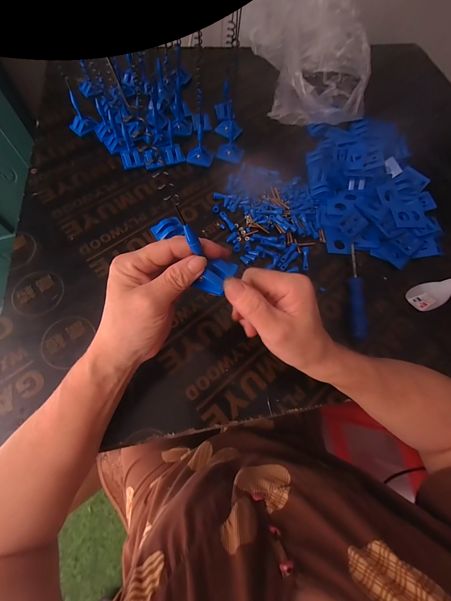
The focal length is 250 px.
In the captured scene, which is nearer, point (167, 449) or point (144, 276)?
point (144, 276)

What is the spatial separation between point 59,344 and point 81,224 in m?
0.178

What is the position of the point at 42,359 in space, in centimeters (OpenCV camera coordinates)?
(-21.3, 6.8, 28.8)

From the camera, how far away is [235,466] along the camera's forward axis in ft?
1.081

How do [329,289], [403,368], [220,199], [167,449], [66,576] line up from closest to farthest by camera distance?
1. [403,368]
2. [329,289]
3. [220,199]
4. [167,449]
5. [66,576]

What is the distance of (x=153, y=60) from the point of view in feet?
1.442

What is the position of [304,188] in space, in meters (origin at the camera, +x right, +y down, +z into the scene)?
(0.133, -0.189, 0.419)

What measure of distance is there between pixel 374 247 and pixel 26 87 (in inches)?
28.73

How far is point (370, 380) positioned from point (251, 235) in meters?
0.241

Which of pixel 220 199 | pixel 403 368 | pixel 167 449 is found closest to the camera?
pixel 403 368

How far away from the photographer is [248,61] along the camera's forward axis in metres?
0.576

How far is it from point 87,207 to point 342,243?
398 mm

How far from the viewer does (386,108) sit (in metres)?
0.546

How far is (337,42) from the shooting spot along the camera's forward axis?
0.430m

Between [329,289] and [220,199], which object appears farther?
[220,199]

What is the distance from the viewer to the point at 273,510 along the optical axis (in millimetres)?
244

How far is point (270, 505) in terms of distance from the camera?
0.249 metres

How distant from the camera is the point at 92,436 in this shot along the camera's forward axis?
223 millimetres

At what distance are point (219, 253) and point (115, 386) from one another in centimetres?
14.7

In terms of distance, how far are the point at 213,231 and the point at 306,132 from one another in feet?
1.000

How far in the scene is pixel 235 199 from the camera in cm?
40.0

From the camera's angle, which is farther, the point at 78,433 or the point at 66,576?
the point at 66,576

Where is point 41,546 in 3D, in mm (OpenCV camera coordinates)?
(-158, 211, 220)
